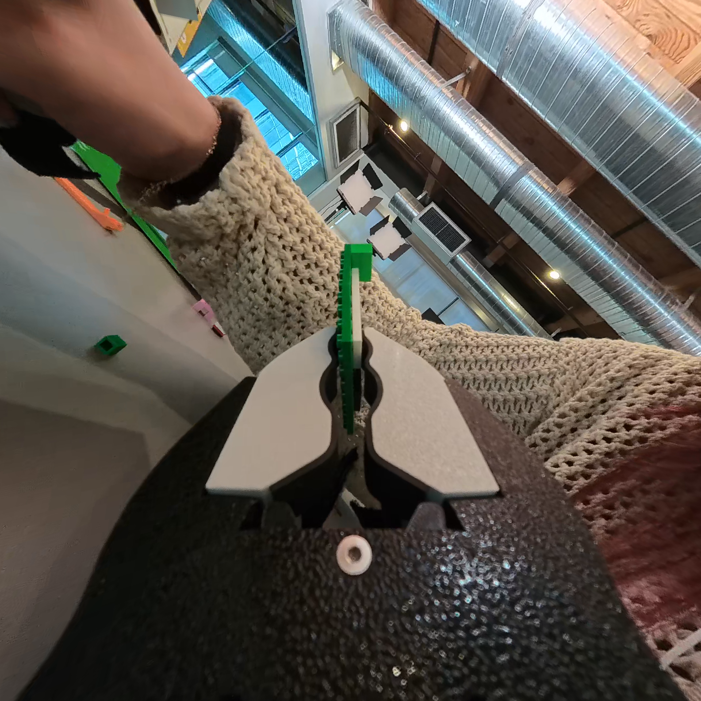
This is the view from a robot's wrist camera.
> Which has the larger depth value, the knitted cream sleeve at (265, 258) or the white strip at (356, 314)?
The knitted cream sleeve.
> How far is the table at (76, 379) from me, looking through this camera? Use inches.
~5.2 inches.
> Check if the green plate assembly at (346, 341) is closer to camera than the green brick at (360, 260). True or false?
True.
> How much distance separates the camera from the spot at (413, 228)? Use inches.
~151.9 inches.
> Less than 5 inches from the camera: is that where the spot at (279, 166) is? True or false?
False.
